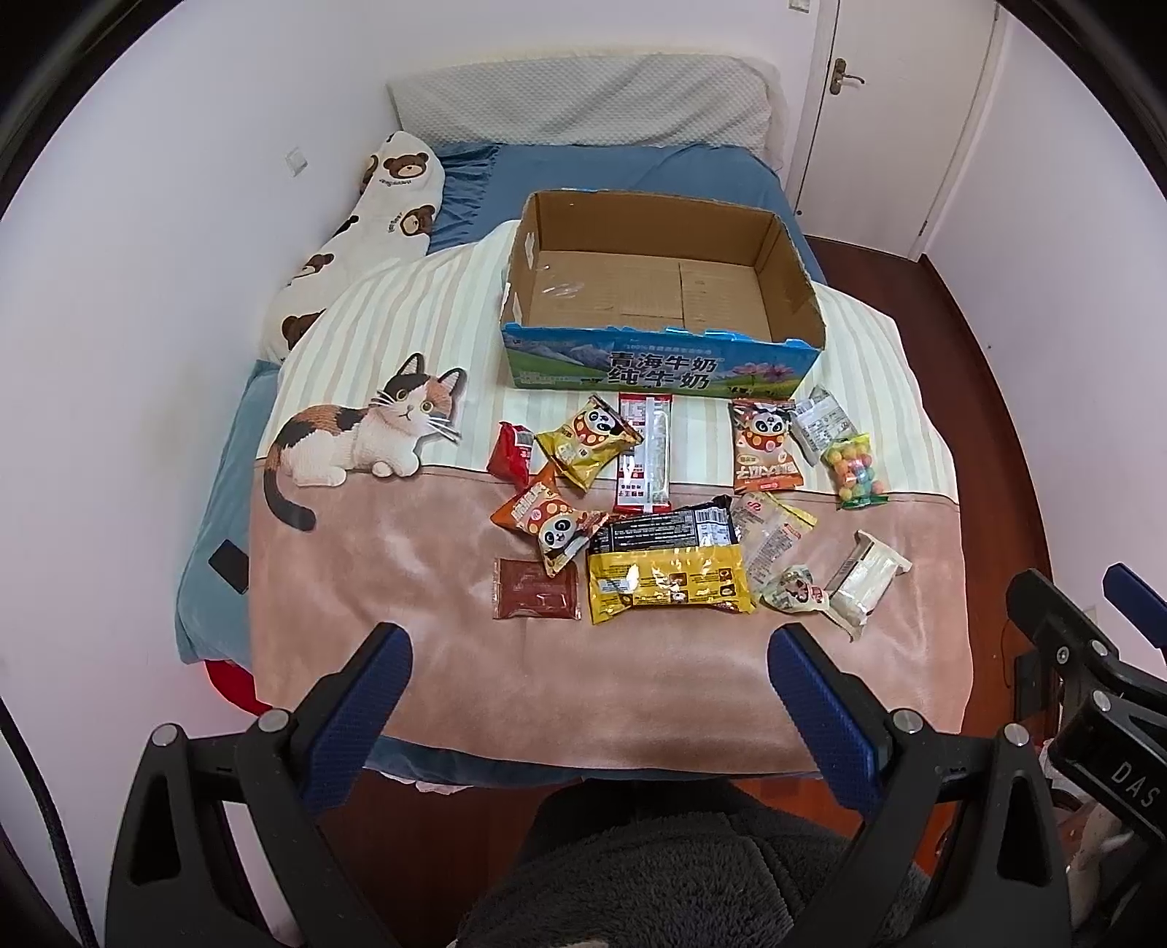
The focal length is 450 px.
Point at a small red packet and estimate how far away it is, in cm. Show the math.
Position in the image: (508, 462)
Endpoints: (506, 481), (522, 426)
Apparent span = √((522 - 506)² + (481 - 426)²) = 57 px
True span ≈ 6.0 cm
Depth = focal length × true span / apparent span = 450 × 6.0 / 57 = 47.4 cm
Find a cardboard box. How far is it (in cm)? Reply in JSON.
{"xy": [629, 291], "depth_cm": 55.8}
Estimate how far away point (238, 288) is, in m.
0.794
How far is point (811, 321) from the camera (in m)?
0.437
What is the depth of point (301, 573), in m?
0.442
